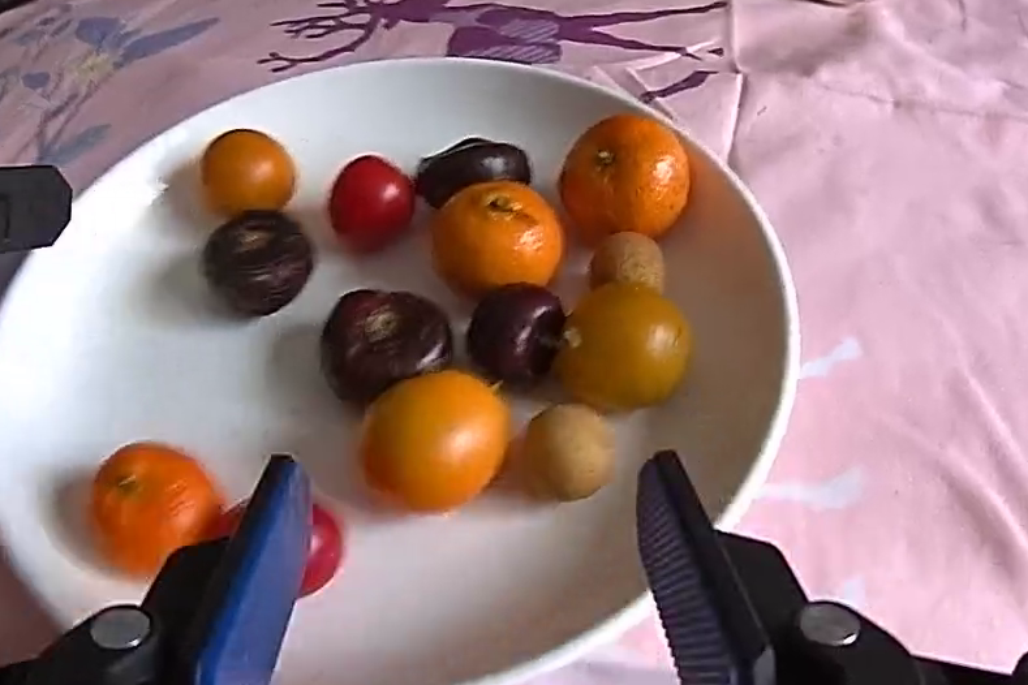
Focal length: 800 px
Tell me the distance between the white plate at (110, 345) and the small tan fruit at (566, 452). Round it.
Roughly 17 cm in a straight line.
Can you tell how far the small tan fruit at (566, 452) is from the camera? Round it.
It's about 20 cm away.
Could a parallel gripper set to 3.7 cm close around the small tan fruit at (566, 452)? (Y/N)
Y
